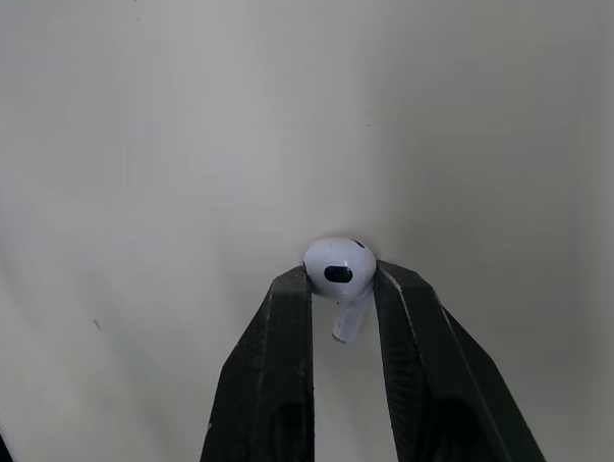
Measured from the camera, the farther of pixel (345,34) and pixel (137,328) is pixel (137,328).
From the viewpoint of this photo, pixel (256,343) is 7 cm away.
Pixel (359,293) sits 10 cm from the camera.
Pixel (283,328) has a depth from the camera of 7 cm.
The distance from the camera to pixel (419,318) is 7 cm.
